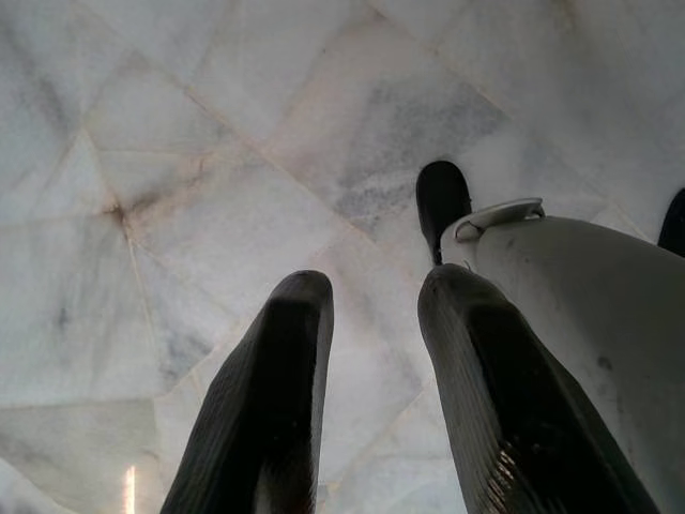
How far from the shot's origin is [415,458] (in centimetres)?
70.9

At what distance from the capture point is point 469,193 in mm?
635

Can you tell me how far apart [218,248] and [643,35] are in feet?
2.209

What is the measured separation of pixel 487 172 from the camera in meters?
0.632

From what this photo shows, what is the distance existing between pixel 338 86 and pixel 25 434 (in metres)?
0.842

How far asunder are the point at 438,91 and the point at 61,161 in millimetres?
604

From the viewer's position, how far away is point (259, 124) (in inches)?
25.68

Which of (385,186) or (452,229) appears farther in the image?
(385,186)

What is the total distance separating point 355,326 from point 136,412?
42.6 centimetres

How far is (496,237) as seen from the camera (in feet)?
0.771

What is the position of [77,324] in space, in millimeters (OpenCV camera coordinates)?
(-465, 120, 752)

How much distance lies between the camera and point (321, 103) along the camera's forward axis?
644 mm

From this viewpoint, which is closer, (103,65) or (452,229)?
(452,229)

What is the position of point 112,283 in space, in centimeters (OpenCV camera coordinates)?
(-39.1, 4.6, 72.8)

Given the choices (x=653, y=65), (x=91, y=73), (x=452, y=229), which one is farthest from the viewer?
(x=91, y=73)

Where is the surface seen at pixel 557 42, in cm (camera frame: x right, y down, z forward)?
(29.0, -29.4, 59.8)

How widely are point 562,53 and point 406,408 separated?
0.570 metres

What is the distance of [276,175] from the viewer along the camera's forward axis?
661mm

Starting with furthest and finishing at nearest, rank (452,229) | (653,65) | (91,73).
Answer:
(91,73) → (653,65) → (452,229)

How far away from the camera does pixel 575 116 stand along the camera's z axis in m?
0.608

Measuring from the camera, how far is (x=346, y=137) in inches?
25.37

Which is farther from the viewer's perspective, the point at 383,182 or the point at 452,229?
the point at 383,182

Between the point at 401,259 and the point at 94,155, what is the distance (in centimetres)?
51.4
